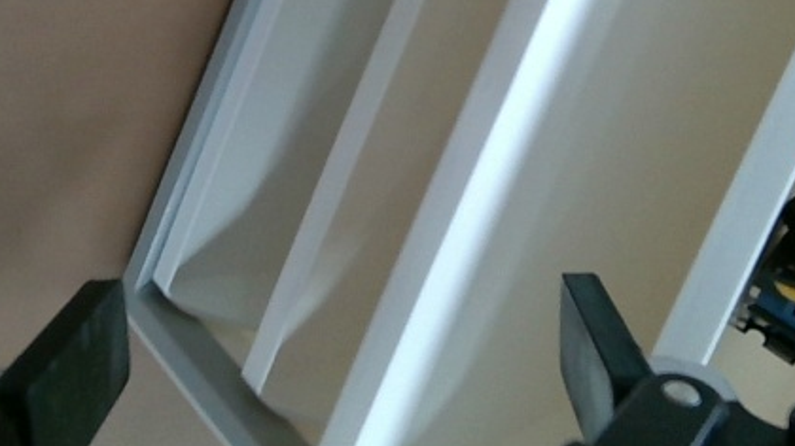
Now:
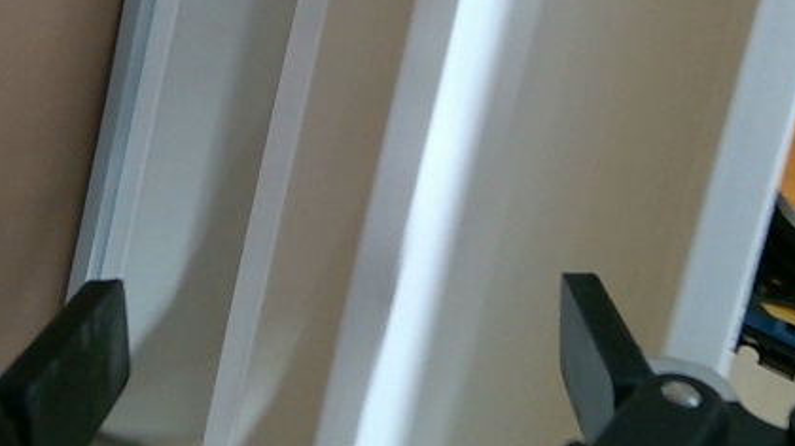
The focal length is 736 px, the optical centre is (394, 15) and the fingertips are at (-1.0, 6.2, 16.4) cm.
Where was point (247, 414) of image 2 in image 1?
[303, 305]
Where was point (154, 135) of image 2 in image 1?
[262, 59]
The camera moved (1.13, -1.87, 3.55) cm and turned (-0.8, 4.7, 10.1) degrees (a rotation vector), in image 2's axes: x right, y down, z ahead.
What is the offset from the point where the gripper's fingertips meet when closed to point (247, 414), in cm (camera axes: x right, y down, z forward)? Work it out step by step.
In image 1: (303, 305)
Lens distortion: small
With the camera's turn undone = (303, 305) rotated by (0.8, -4.7, -10.1) degrees = (294, 313)
Shift in y = 313 − 414 = -101 px
Pixels from centre = 313 − 15 = 298 px
Depth = (focal length × move down − pixels from centre × move ahead) / shift = (736 × (-1.87) − 298 × 3.55) / (-101) = (-1376.32 − 1057.9) / (-101) = -2434.22 / (-101) = 24.1 cm
Right of the camera ≈ -4.9 cm
Down from the camera ≈ 13.2 cm
From the fingertips = (right, down, depth) − fingertips = (-4.9, 13.2, 24.1) − (-1.0, 6.2, 16.4) = (-3.9, 7.0, 7.7) cm
If I closed now, would that point be between the fingertips? no
